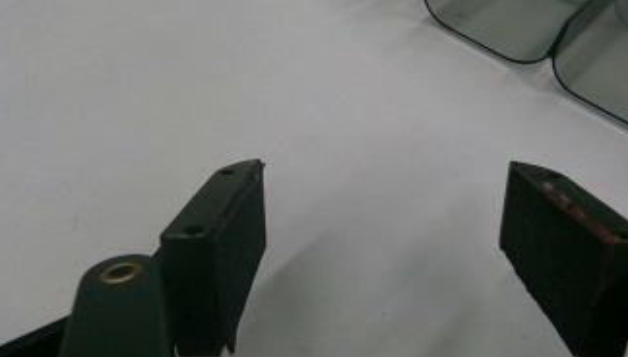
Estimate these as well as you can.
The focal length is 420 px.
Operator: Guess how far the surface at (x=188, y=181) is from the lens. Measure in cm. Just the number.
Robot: 12.6
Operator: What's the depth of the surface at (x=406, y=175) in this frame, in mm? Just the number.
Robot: 126
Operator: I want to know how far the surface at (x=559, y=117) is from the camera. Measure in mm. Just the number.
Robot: 139
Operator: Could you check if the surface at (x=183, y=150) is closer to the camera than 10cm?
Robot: Nope.
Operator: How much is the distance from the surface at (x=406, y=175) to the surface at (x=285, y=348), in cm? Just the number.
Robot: 5.9
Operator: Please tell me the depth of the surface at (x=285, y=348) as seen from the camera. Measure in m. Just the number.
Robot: 0.100
